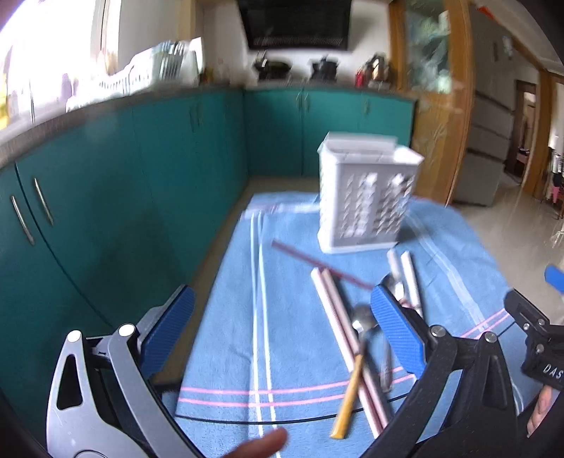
At what distance from the camera does the blue striped towel near x=229, y=317 appear (centimetres)?
Answer:
25.4 cm
At what distance from the camera does the point at x=221, y=63 appear (centimetres)?
Answer:
132.8 cm
At what distance from the camera does the point at x=171, y=190 appear (centimetres)?
Answer:
69.4 cm
At what distance from the camera does the point at x=324, y=180 appear (centimetres)?
Answer:
30.7 cm
At what distance from the camera does the point at x=109, y=131 appear (centimetres)?
Answer:
36.3 cm
